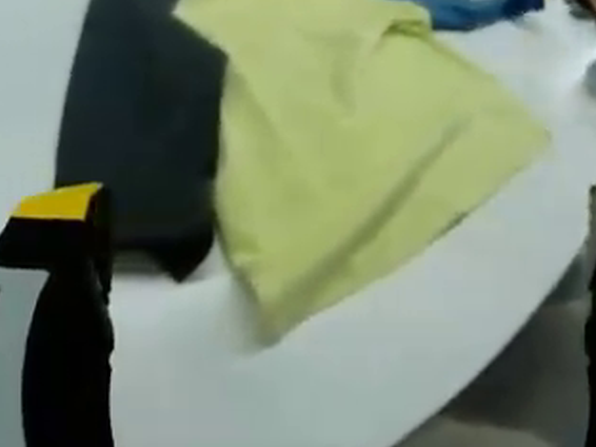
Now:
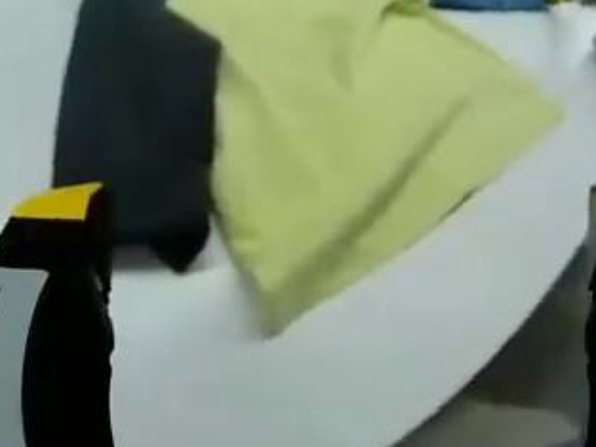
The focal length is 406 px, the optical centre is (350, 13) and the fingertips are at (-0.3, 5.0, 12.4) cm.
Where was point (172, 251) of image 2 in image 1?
[173, 259]
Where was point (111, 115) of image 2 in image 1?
[115, 119]
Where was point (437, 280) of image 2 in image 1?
[429, 296]
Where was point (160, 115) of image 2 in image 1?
[165, 122]
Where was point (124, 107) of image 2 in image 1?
[129, 112]
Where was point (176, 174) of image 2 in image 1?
[178, 181]
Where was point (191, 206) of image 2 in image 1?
[193, 217]
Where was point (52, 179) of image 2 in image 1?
[53, 180]
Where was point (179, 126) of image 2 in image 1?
[183, 134]
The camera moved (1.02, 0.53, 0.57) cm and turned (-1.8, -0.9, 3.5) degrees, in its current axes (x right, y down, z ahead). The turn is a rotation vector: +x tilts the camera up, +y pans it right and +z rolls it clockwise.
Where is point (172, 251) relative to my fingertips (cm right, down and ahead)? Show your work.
Match in image 1: (173, 259)
Lens distortion: too large to triangulate
Depth ~ 16.9 cm
Right of the camera ~ -9.2 cm
Down from the camera ~ 12.4 cm
From the fingertips = (right, down, depth) - fingertips = (-9.2, 12.4, 16.9) - (-0.3, 5.0, 12.4) = (-8.9, 7.4, 4.5) cm
Between the fingers? no
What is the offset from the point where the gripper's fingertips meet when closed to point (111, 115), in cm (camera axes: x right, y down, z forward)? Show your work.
Match in image 1: (115, 119)
Lens distortion: too large to triangulate
Depth ~ 21.7 cm
Right of the camera ~ -15.0 cm
Down from the camera ~ 6.4 cm
From the fingertips = (right, down, depth) - fingertips = (-15.0, 6.4, 21.7) - (-0.3, 5.0, 12.4) = (-14.7, 1.4, 9.3) cm
Between the fingers? no
